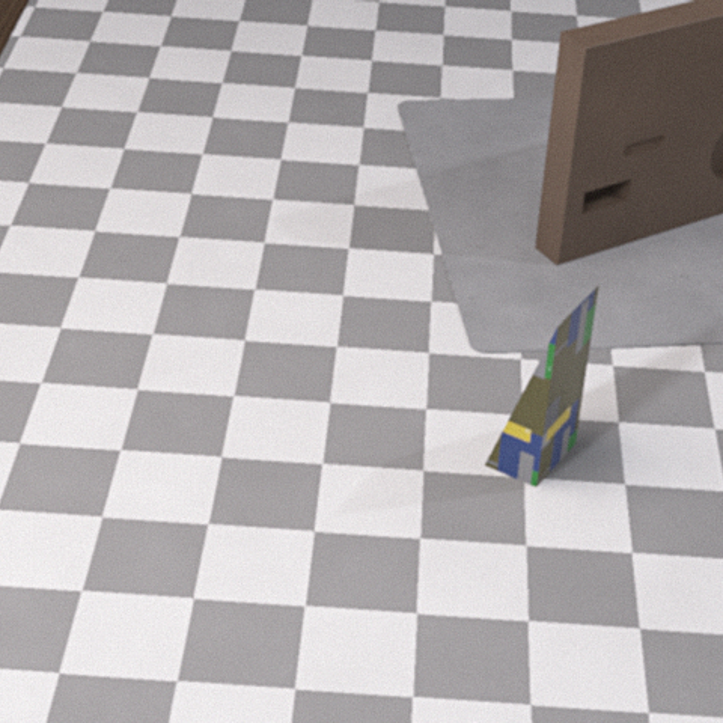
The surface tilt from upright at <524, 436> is 0 degrees.
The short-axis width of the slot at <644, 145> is 0.8 cm.
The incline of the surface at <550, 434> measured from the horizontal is 90 degrees.
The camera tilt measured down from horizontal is 36 degrees.
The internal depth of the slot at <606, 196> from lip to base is 1.6 cm.
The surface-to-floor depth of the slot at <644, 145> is 0.3 cm.
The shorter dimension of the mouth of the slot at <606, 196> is 1.5 cm.
